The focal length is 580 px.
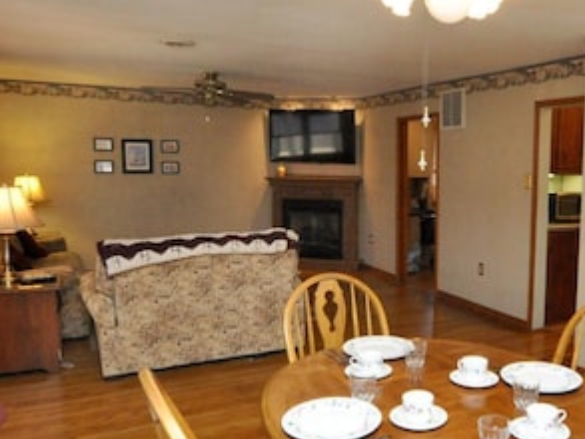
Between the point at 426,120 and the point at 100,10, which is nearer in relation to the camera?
the point at 426,120

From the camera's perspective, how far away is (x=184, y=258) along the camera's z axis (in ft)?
13.5

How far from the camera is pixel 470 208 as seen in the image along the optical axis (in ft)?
17.7

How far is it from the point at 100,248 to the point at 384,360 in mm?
2475

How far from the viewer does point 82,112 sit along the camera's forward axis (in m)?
7.41

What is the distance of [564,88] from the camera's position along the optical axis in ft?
13.6

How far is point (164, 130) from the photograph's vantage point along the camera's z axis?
25.3 feet

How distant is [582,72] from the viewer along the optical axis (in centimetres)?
399

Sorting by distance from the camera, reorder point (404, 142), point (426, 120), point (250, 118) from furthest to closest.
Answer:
1. point (250, 118)
2. point (404, 142)
3. point (426, 120)

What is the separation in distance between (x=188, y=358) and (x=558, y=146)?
3461 mm

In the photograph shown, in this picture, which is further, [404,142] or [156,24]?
[404,142]

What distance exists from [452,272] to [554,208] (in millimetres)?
1333

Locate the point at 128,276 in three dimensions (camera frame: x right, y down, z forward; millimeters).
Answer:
(-999, 365, 4029)

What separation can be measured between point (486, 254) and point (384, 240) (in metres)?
2.03

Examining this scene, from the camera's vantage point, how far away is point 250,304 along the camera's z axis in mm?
4294

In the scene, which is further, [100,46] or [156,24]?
[100,46]

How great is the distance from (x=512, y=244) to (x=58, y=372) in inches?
142

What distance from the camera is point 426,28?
11.6ft

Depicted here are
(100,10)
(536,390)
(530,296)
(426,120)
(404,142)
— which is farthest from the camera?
(404,142)

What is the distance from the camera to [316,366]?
2135 mm

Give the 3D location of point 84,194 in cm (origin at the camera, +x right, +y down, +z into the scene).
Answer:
(-234, -30, 751)

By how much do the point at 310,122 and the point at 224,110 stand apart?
112 cm

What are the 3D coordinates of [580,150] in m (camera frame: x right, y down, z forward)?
(2.60, -0.63, 4.79)
